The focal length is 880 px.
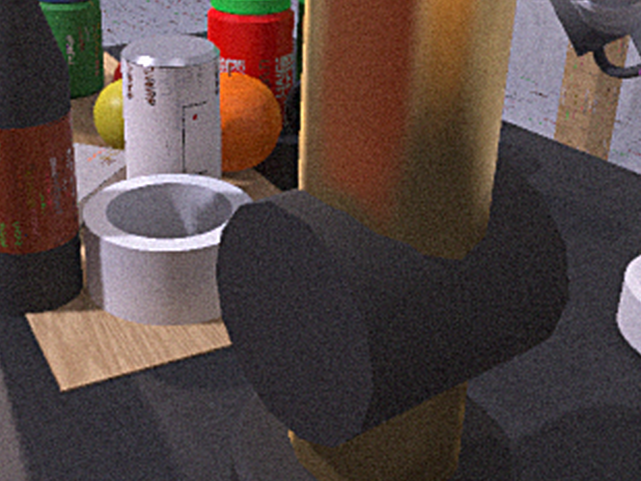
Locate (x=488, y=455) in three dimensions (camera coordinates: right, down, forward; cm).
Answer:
(6.5, 8.4, 37.4)

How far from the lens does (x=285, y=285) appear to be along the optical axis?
307 mm

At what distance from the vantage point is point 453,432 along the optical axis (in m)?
0.349

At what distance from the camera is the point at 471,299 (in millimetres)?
306

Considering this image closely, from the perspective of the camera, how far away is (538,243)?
327mm

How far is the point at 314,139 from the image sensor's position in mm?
296

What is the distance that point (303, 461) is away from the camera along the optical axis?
0.358 metres

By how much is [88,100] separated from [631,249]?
494 mm

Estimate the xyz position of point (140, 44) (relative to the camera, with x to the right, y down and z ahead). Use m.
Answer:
(-0.120, -0.131, 0.567)

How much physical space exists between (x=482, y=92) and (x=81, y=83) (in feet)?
2.010

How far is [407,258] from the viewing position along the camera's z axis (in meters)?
0.294

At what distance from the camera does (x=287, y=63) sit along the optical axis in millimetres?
741
